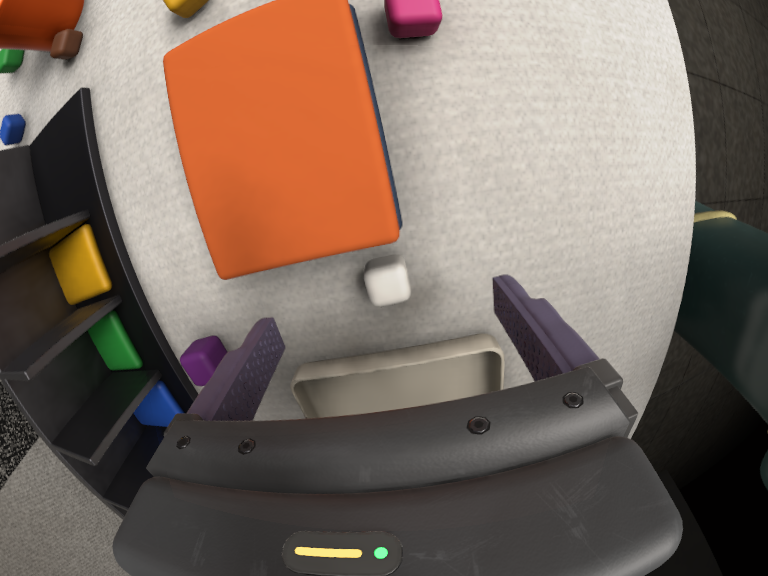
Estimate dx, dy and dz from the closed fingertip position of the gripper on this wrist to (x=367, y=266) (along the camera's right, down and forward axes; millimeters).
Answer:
(-9, -26, 35)

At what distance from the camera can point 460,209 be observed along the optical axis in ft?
0.61

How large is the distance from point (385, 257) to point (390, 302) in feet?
0.09

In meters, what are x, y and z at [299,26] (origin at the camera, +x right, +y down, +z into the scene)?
(-0.039, -0.121, 0.104)

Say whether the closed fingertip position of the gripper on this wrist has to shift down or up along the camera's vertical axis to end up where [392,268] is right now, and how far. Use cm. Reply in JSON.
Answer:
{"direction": "up", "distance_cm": 2.5}

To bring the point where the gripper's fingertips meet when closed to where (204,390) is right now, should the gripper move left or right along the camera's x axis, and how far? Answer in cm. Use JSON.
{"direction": "left", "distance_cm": 6.9}

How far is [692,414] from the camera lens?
1.48 metres

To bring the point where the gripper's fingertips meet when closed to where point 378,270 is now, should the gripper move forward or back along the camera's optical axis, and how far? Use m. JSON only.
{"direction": "forward", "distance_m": 0.027}

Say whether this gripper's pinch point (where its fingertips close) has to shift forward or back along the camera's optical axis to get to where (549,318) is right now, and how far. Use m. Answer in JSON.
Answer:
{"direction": "back", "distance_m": 0.052}

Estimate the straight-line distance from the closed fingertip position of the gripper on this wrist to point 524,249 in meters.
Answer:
0.11

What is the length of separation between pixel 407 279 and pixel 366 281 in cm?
2.4

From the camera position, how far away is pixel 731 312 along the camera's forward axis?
23.0 centimetres

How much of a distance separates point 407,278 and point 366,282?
2.4cm

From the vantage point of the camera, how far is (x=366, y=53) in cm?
14.7

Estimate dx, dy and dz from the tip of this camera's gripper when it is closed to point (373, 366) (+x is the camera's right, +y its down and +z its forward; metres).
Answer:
(-0.007, 0.041, 0.060)

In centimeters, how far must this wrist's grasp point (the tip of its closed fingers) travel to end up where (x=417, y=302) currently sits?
6.6

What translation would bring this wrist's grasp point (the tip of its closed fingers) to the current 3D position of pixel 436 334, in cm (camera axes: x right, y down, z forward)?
(3.9, 2.1, 7.3)

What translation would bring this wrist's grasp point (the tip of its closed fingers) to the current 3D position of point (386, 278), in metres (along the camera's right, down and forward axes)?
(0.002, -0.019, 0.027)

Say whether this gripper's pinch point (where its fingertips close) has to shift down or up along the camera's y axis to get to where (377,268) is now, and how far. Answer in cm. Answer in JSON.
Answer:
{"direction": "up", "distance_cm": 2.5}

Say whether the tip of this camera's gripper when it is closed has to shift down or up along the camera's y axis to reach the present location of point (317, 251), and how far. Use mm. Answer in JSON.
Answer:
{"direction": "up", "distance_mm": 32}
